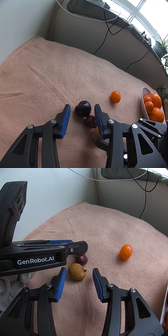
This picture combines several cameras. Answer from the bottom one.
the small orange located at 125,252 depth value	13 cm
point 41,267 z distance from camera	6 cm
the red plum located at 81,259 depth estimate	14 cm
point-to-point distance point 106,248–point 91,217	13 cm
distance from the red plum located at 81,259 to the small orange located at 125,252	8 cm
camera proximity point 51,227 vs point 106,248	point 106,248
camera-to-point 62,192 distance	24 cm
